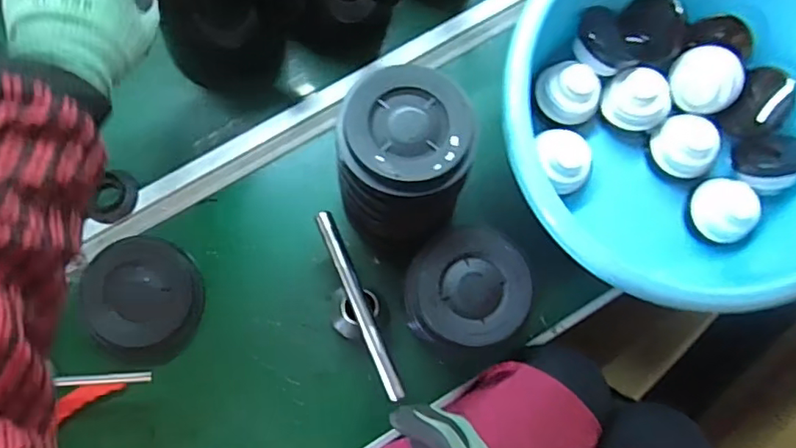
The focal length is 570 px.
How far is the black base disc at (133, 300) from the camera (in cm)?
59.8
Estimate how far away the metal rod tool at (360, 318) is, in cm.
57.2
